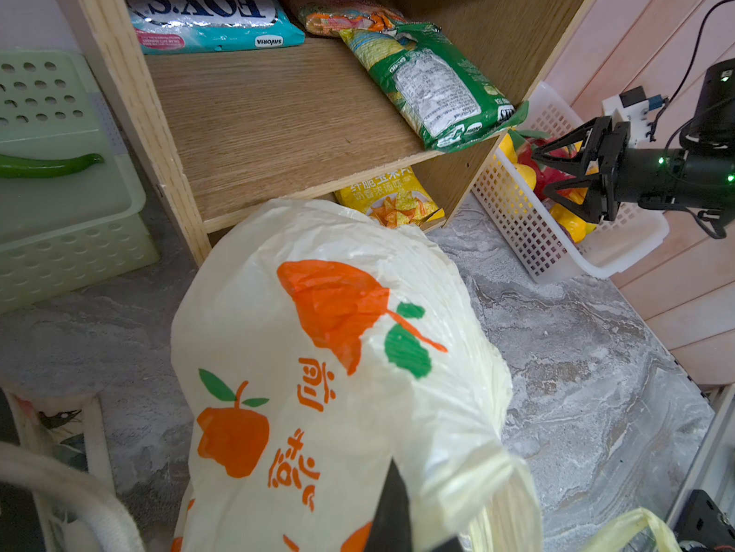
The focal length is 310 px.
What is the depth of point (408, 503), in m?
0.070
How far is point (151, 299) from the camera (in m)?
0.311
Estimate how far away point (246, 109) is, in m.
0.230
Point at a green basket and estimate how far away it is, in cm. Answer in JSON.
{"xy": [61, 234], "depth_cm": 23.9}
